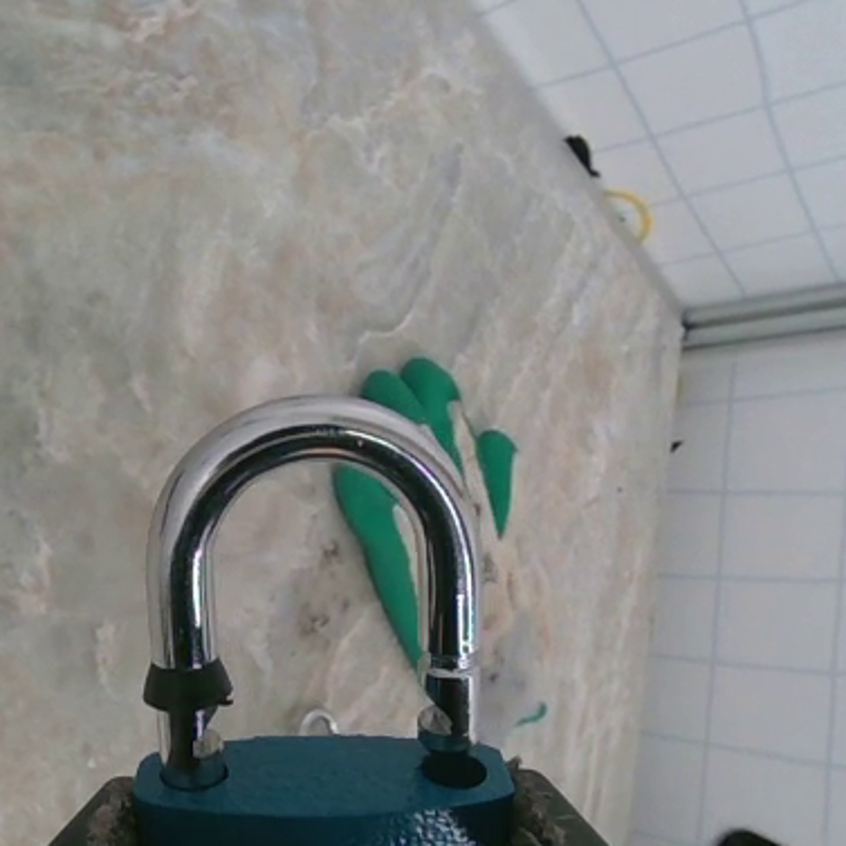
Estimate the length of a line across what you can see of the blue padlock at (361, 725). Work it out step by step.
True span ≈ 3.1 cm
Edges: (162, 725), (470, 725)
Span in the image = 470 - 162 = 308 px
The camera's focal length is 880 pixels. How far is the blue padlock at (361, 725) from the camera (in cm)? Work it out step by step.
Depth = focal length · true span / span in the image = 880 · 3.1 / 308 = 8.9 cm
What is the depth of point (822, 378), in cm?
73.3
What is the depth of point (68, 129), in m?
0.295
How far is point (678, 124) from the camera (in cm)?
59.1
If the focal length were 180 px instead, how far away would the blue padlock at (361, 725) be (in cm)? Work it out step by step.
Depth = focal length · true span / span in the image = 180 · 3.1 / 308 = 1.8 cm
